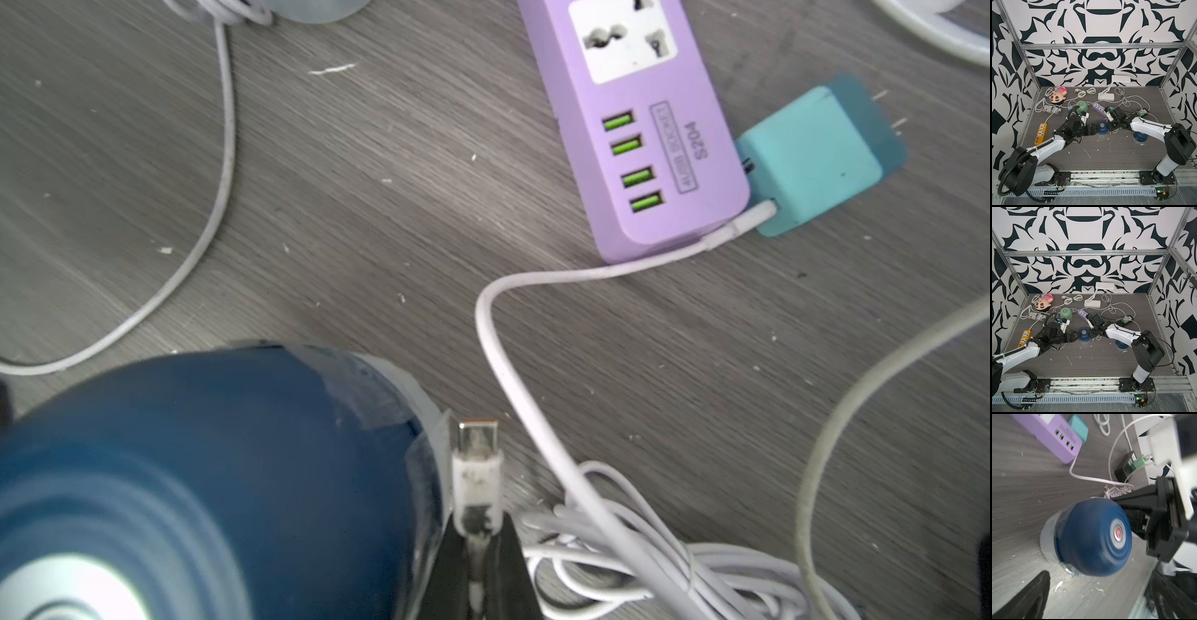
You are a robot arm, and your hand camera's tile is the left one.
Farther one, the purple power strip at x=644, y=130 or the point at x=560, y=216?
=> The point at x=560, y=216 is farther.
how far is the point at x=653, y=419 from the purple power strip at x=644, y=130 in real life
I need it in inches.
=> About 4 in.
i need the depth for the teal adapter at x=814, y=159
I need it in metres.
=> About 0.14 m from the camera.
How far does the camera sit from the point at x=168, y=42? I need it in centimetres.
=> Roughly 19 cm from the viewpoint.
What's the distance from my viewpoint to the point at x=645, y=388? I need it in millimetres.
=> Maybe 160 mm.
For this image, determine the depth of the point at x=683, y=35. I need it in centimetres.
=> 14 cm or so.
